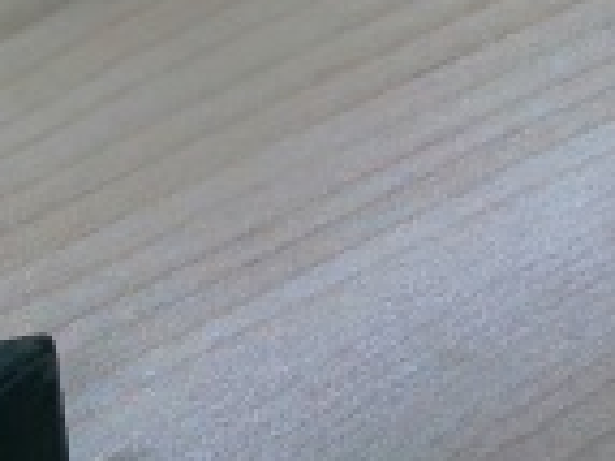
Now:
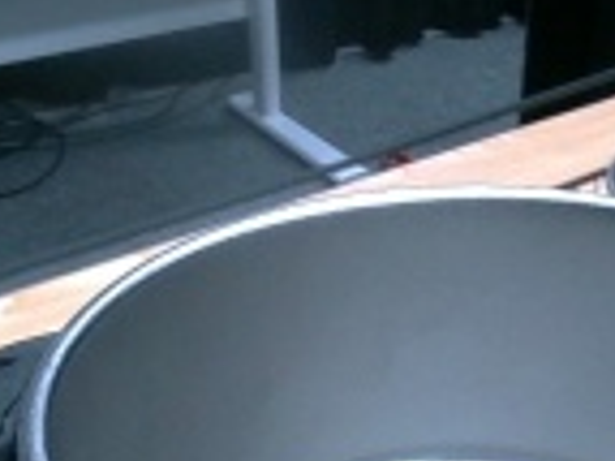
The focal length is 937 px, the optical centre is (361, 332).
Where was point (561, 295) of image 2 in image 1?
out of view
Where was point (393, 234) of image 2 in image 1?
out of view
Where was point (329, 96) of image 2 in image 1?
out of view
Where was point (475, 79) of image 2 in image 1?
out of view
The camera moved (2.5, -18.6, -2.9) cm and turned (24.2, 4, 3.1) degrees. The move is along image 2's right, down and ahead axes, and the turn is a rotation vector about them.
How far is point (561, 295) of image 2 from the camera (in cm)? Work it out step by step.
In image 1: out of view, so can't triangulate
Depth ≈ 11.3 cm
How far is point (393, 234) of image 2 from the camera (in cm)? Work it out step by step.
In image 1: out of view, so can't triangulate
Depth ≈ 11.1 cm
